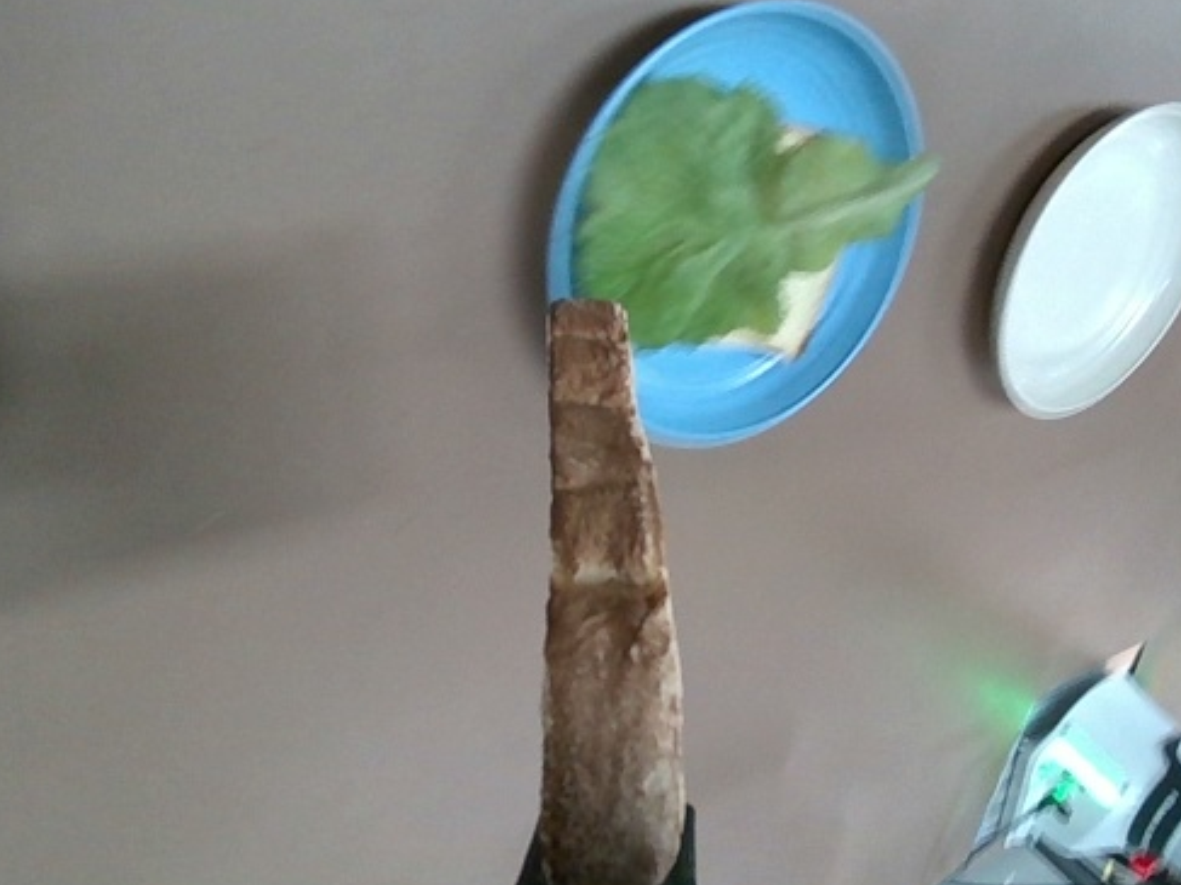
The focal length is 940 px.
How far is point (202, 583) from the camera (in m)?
0.388
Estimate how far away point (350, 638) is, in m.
0.443
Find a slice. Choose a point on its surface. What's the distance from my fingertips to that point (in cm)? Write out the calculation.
Where the fingertips would meet: pixel (618, 860), depth ≈ 16.4 cm
Slice: pixel (609, 643), depth ≈ 12.8 cm
Forward = object depth - fingertip depth = 12.8 - 16.4 = -3.6 cm
Right of the fingertips ≈ 0.1 cm
Down from the fingertips ≈ -4.3 cm
Straight-line distance = √(forward² + right² + down²) = √((-3.6)² + 0.1² + (-4.3)²) = 5.6 cm
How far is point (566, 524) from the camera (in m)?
0.142
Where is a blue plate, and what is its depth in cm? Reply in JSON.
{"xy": [719, 410], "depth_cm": 47.5}
